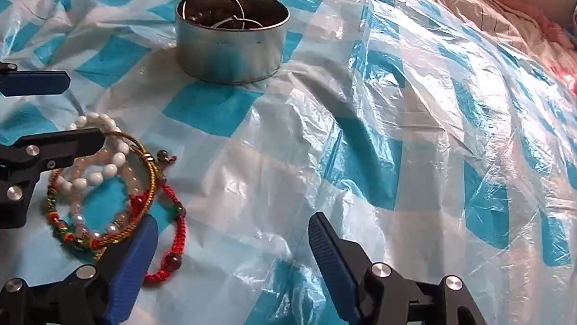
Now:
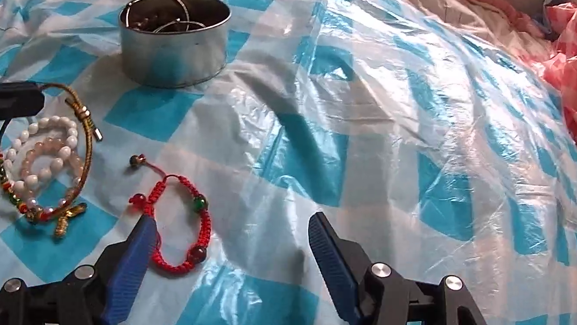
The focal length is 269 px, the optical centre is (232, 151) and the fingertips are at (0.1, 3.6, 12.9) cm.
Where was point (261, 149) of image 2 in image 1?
[323, 151]
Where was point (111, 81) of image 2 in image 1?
[167, 75]
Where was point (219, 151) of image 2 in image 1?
[283, 150]
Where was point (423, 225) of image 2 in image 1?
[467, 232]
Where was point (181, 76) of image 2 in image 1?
[240, 73]
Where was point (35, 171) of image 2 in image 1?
[85, 175]
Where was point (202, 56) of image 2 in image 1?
[262, 55]
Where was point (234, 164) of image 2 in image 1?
[298, 164]
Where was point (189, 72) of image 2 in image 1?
[248, 69]
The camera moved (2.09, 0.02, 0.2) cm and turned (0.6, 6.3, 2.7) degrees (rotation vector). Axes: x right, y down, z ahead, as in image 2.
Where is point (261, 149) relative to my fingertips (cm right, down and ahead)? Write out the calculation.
Same point in image 1: (323, 151)
Lens distortion: too large to triangulate
Estimated depth: about 16.6 cm
Right of the camera = (x - centre x) * depth / focal length = (261 - 232) * 16.6 / 269 = 1.8 cm
Down from the camera = (y - centre y) * depth / focal length = (149 - 151) * 16.6 / 269 = -0.1 cm
From the fingertips = (right, down, depth) - fingertips = (1.8, -0.1, 16.6) - (0.1, 3.6, 12.9) = (1.7, -3.7, 3.7) cm
Between the fingers? no
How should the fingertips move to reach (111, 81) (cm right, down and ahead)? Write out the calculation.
Same point in image 1: (167, 75)
Lens distortion: too large to triangulate
Estimated depth: about 19.6 cm
Right of the camera: about -9.9 cm
Down from the camera: about -5.7 cm
From the fingertips = (right, down, depth) - fingertips = (-9.9, -5.7, 19.6) - (0.1, 3.6, 12.9) = (-10.0, -9.3, 6.7) cm
Between the fingers? no
